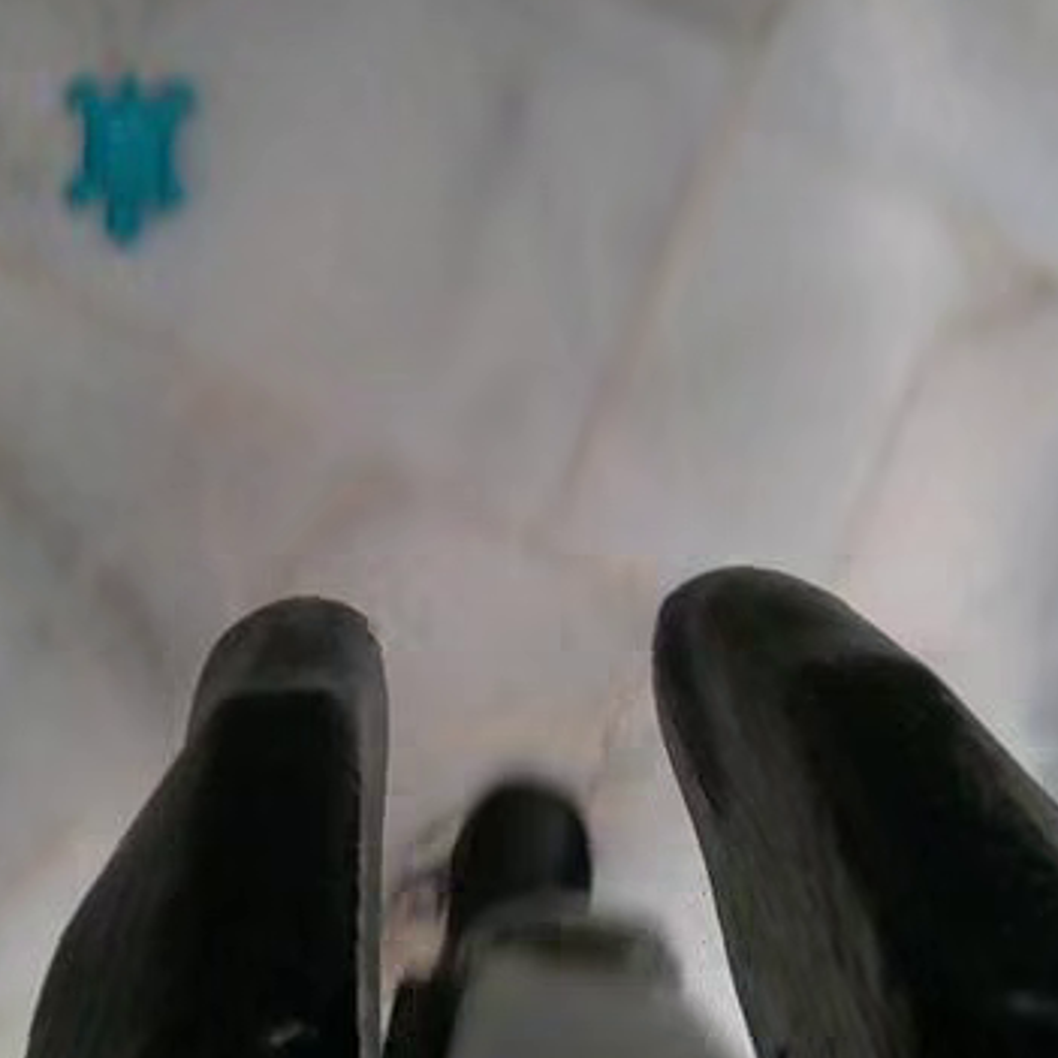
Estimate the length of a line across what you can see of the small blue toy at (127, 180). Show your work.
True size ≈ 9.3 cm
Edge pixels: (126, 245), (131, 77)
Size in pixels = √((131 - 126)² + (245 - 77)²) = 168 px
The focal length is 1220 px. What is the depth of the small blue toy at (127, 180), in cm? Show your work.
Distance from the camera = focal length · true size / size in pixels = 1220 · 9.3 / 168 = 67.5 cm
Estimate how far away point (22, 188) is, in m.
0.673
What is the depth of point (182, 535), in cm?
65.9
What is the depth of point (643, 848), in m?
0.633
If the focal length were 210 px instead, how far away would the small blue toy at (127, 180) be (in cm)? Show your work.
Distance from the camera = focal length · true size / size in pixels = 210 · 9.3 / 168 = 11.6 cm
